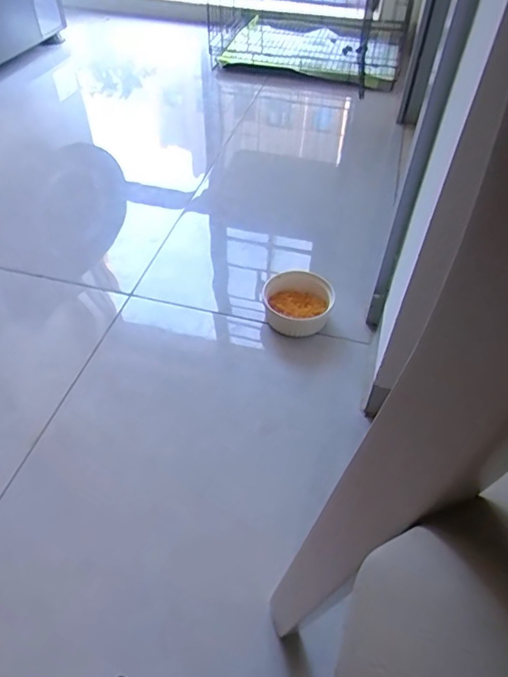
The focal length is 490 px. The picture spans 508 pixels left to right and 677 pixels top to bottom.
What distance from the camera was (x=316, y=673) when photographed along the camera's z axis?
1.621 ft

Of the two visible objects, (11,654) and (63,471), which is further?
(63,471)

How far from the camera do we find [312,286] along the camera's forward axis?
2.713ft

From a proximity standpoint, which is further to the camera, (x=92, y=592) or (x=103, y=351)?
(x=103, y=351)

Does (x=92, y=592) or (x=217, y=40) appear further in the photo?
(x=217, y=40)

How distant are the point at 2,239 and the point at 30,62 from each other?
757mm

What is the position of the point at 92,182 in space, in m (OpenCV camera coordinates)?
(-0.523, -0.506, 1.581)

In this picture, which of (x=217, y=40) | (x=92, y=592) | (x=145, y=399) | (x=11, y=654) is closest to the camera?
(x=11, y=654)

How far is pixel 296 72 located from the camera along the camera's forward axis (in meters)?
1.587

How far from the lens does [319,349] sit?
79.3cm

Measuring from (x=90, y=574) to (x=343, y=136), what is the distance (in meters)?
1.718

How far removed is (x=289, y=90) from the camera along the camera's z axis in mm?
1607

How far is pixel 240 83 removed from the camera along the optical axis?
1.641 meters

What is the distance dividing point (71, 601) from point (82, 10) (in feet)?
7.056

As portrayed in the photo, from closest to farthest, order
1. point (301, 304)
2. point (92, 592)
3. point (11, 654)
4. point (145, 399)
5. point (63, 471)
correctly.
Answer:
point (11, 654) → point (92, 592) → point (63, 471) → point (145, 399) → point (301, 304)

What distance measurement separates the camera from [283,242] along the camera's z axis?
247.1 centimetres

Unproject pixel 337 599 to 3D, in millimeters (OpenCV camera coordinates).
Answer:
(88, 274, 510)

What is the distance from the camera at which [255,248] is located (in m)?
2.361

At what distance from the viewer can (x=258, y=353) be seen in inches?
31.57

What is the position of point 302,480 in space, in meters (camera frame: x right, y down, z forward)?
(0.067, 0.195, 0.667)

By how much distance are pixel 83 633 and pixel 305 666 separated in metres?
0.243

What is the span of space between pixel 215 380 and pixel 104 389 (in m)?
0.172

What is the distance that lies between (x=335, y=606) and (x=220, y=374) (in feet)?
1.237
